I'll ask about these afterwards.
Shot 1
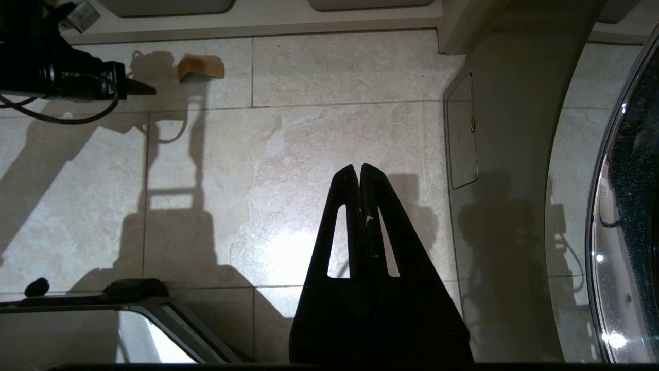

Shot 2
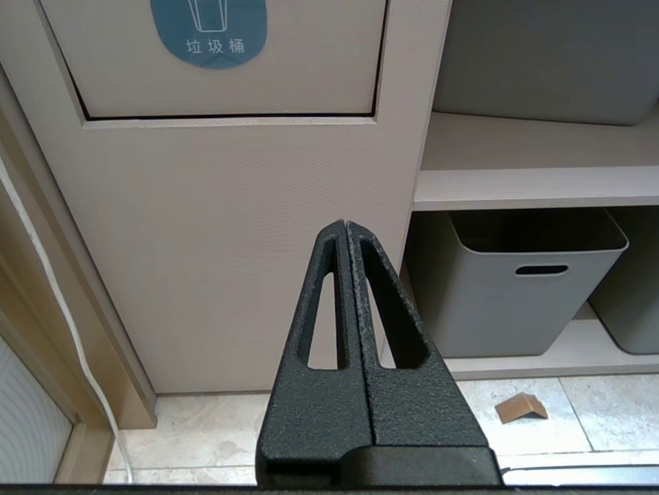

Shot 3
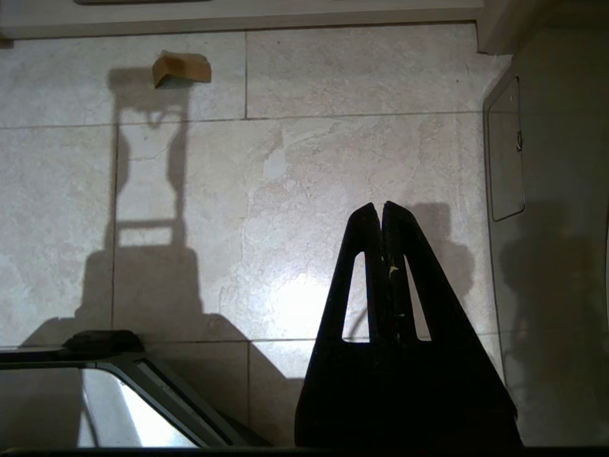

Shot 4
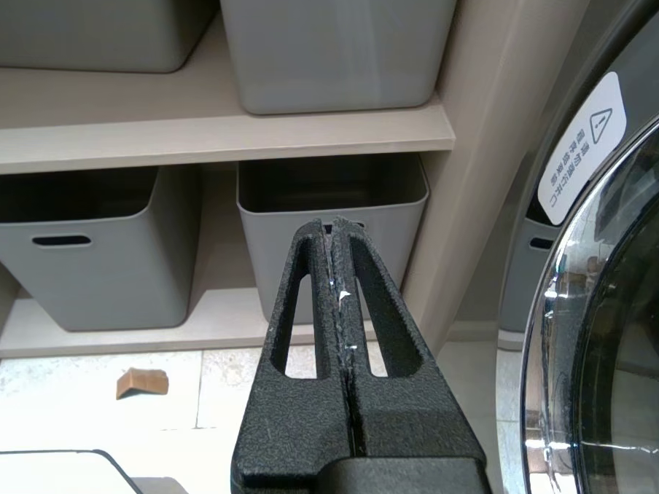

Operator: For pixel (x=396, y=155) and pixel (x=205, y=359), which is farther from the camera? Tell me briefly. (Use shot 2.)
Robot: Farther: pixel (x=205, y=359)
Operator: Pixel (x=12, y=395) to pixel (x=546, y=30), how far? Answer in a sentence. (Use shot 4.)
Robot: The distance is about 92.4 centimeters.
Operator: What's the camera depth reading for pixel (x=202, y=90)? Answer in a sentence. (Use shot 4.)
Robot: The camera is 60.0 centimeters from pixel (x=202, y=90).
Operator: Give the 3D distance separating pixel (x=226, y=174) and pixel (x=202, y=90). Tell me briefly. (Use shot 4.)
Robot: approx 46.8 centimeters
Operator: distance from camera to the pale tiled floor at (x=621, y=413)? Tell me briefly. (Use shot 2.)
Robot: About 84.0 centimeters from the camera.
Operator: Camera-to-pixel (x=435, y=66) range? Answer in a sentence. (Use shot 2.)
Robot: It's about 43.3 centimeters away.
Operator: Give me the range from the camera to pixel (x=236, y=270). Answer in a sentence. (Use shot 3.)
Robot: It's about 61.9 centimeters away.
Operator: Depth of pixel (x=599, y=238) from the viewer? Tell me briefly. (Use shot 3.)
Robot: About 29.9 centimeters.
